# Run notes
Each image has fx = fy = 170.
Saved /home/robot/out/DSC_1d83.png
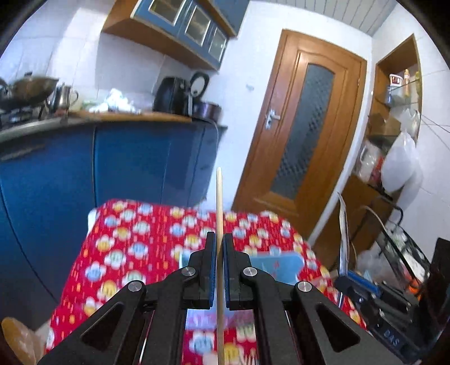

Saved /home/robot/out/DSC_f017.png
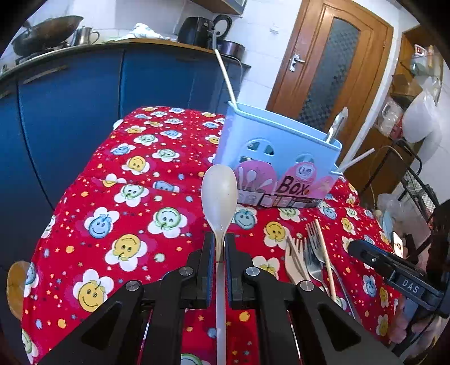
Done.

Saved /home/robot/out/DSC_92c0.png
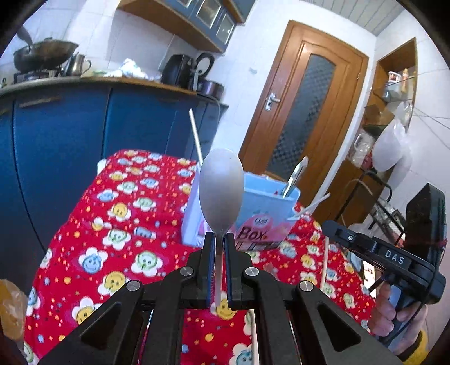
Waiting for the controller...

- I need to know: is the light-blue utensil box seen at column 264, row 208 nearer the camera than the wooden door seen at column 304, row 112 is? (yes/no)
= Yes.
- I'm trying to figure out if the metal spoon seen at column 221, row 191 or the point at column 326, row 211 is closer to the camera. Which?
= metal spoon seen at column 221, row 191
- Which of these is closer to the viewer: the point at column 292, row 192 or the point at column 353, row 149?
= point at column 292, row 192
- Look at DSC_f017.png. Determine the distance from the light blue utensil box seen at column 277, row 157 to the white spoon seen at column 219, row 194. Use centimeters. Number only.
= 9
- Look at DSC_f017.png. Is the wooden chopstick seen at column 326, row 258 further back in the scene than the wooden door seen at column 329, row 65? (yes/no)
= No.
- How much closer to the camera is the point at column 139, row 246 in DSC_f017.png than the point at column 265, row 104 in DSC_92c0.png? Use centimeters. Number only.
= 123
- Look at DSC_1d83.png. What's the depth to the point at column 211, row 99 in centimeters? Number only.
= 148
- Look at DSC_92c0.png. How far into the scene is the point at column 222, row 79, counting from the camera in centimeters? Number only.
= 143
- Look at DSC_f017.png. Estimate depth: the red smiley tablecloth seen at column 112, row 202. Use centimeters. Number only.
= 17
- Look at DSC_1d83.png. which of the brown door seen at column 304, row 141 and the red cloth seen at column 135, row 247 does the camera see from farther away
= brown door
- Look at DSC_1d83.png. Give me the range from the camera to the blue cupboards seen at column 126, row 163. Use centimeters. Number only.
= 66
